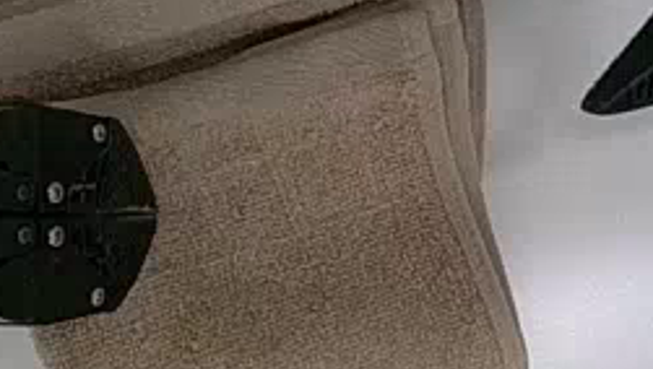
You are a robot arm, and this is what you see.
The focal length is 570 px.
### Please report the distance between the lens and the spot at pixel <344, 201>.
[A] 86 cm [B] 22 cm [C] 35 cm [D] 54 cm
[B] 22 cm

### Please report the distance between the lens and the spot at pixel <269, 141>.
[A] 13 cm [B] 21 cm
[B] 21 cm

### Please report the distance between the lens and the spot at pixel <105, 336>.
[A] 32 cm [B] 21 cm [C] 9 cm [D] 13 cm
[B] 21 cm

### Please report the distance between the lens and the spot at pixel <443, 242>.
[A] 10 cm [B] 22 cm
[B] 22 cm

### Please report the distance between the lens and the spot at pixel <303, 253>.
[A] 11 cm [B] 22 cm [C] 43 cm
[B] 22 cm

### Please report the distance between the lens and the spot at pixel <638, 333>.
[A] 20 cm [B] 30 cm
[B] 30 cm

### Depth estimate for the spot at pixel <373, 162>, please.
[A] 22 cm [B] 10 cm
[A] 22 cm

### What's the straight distance from the spot at pixel <344, 201> over to the spot at pixel <638, 333>?
[A] 20 cm [B] 34 cm [C] 12 cm [D] 7 cm
[A] 20 cm

